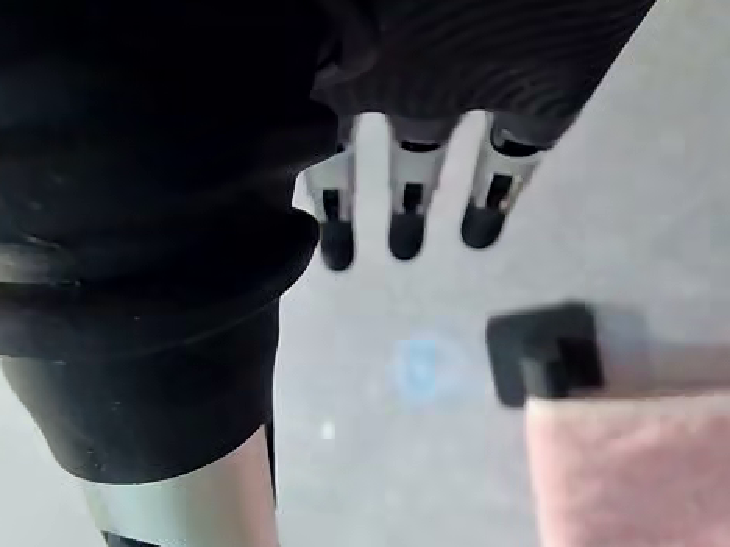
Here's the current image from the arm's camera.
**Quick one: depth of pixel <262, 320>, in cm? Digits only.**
6.5

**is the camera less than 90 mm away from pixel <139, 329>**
yes

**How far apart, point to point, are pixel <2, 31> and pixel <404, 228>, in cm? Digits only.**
15.1

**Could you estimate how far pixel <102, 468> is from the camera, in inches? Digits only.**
2.4

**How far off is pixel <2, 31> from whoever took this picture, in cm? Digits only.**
3.7

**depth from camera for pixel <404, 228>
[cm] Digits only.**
18.2

